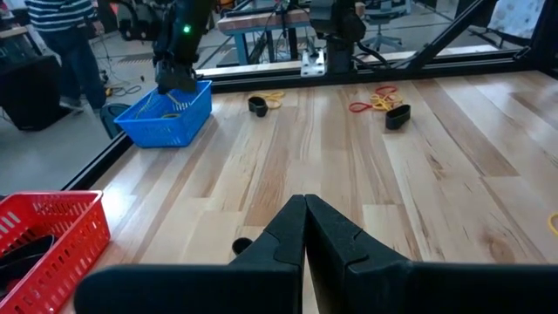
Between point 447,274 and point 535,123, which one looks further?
point 535,123

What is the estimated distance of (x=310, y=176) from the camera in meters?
0.35

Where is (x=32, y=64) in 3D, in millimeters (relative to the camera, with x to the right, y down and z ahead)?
(-2391, -918, 2693)

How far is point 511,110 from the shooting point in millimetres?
417

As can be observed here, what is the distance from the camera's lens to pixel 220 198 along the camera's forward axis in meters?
0.34

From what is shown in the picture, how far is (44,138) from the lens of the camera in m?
2.62

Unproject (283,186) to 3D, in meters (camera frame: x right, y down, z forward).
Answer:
(0.004, 0.033, 0.345)

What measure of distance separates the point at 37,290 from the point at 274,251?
0.855 ft

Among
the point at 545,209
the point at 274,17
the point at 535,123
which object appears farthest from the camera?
the point at 274,17

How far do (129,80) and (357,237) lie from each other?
4251 mm

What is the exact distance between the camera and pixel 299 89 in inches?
22.94

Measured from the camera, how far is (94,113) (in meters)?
2.96

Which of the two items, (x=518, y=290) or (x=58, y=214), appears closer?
(x=518, y=290)

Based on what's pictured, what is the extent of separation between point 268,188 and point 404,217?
15.5 centimetres

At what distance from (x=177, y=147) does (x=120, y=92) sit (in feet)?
11.42

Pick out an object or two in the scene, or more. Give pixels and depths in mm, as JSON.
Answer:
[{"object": "red-pink basket", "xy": [77, 248], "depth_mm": 256}]

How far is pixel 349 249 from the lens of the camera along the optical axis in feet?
0.21

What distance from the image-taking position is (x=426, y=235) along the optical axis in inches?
10.32
